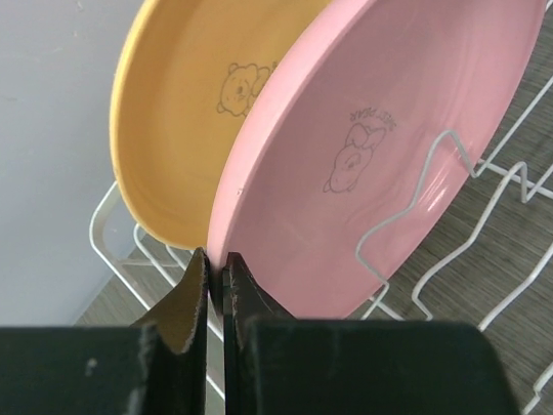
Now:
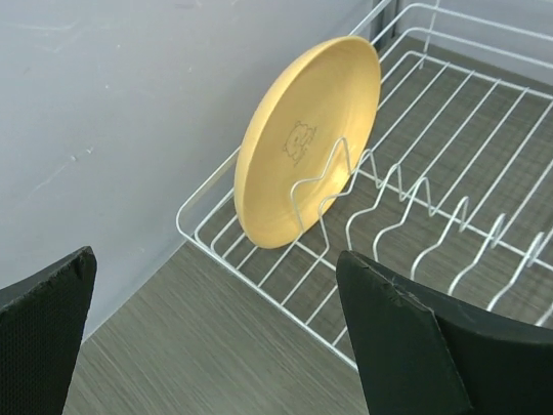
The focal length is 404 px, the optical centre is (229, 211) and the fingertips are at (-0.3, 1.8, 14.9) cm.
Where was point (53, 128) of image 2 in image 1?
out of view
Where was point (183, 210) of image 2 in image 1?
[96, 225]
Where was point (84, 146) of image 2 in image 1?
out of view
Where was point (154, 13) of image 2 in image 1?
out of view
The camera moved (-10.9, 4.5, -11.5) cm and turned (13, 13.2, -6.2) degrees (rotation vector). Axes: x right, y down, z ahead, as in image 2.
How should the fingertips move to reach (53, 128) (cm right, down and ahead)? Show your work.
In image 1: out of view, so can't triangulate
Depth by eye ≈ 31.1 cm
Right of the camera = (x - centre x) · depth / focal length = (53 - 229) · 31.1 / 404 = -13.5 cm
Down from the camera = (y - centre y) · depth / focal length = (128 - 211) · 31.1 / 404 = -6.4 cm
Offset = (right, down, depth) - fingertips = (-13.5, -6.4, 31.1) - (-0.3, 1.8, 14.9) = (-13.2, -8.2, 16.2) cm
Between the fingers? no
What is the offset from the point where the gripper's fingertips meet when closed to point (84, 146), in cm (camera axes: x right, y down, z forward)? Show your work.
In image 1: out of view, so can't triangulate
Depth by eye ≈ 33.8 cm
Right of the camera = (x - centre x) · depth / focal length = (84 - 229) · 33.8 / 404 = -12.1 cm
Down from the camera = (y - centre y) · depth / focal length = (146 - 211) · 33.8 / 404 = -5.4 cm
Offset = (right, down, depth) - fingertips = (-12.1, -5.4, 33.8) - (-0.3, 1.8, 14.9) = (-11.8, -7.2, 18.9) cm
Between the fingers? no
